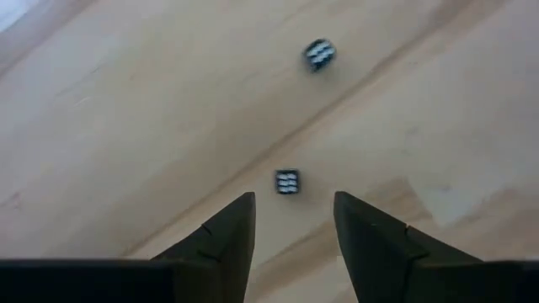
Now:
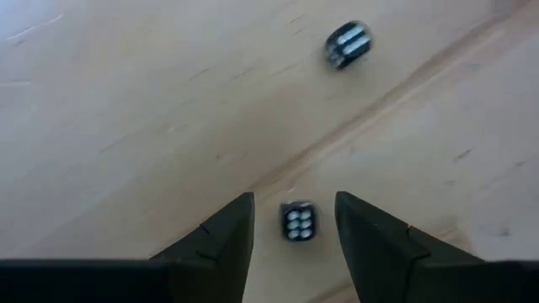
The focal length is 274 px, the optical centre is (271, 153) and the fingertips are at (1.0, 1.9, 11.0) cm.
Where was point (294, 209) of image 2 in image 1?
[283, 172]
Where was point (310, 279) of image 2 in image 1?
[297, 221]
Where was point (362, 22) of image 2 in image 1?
[327, 39]
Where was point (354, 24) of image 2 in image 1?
[322, 41]
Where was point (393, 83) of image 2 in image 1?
[355, 80]
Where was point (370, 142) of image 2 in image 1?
[341, 124]
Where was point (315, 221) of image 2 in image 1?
[299, 180]
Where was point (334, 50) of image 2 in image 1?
[308, 60]
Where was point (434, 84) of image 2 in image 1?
[386, 79]
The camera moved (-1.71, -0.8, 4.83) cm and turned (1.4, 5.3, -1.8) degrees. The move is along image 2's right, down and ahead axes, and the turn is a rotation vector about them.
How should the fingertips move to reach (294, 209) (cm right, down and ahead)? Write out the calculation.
Match in image 1: (283, 172)
Lens distortion: small
With the camera's turn undone = (283, 172) rotated by (-1.4, -5.3, 1.8) degrees = (257, 179)
Shift in x = 257 - 294 = -37 px
Pixels from centre = 257 - 271 = -14 px
Depth = (focal length × move right - pixels from centre × move ahead) / shift = (274 × (-1.71) - (-14) × 4.83) / (-37) = (-468.54 - (-67.62)) / (-37) = -400.92 / (-37) = 10.8 cm
Right of the camera = (x - centre x) × depth / focal length = (294 - 271) × 10.8 / 274 = 0.9 cm
Down from the camera = (y - centre y) × depth / focal length = (209 - 153) × 10.8 / 274 = 2.2 cm
Offset = (right, down, depth) - fingertips = (0.9, 2.2, 10.8) - (1.0, 1.9, 11.0) = (-0.1, 0.3, -0.2) cm
Between the fingers? yes
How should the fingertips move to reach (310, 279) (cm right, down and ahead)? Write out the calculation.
Match in image 1: (297, 221)
Lens distortion: small
With the camera's turn undone = (297, 221) rotated by (-1.4, -5.3, 1.8) degrees = (269, 228)
Shift in y = 228 - 279 = -51 px
Pixels from centre = 228 - 153 = 75 px
Depth = (focal length × move down - pixels from centre × move ahead) / shift = (274 × (-0.8) - 75 × 4.83) / (-51) = (-219.2 - 362.25) / (-51) = -581.45 / (-51) = 11.4 cm
Right of the camera = (x - centre x) × depth / focal length = (310 - 271) × 11.4 / 274 = 1.6 cm
Down from the camera = (y - centre y) × depth / focal length = (279 - 153) × 11.4 / 274 = 5.2 cm
Offset = (right, down, depth) - fingertips = (1.6, 5.2, 11.4) - (1.0, 1.9, 11.0) = (0.6, 3.3, 0.4) cm
Between the fingers? no
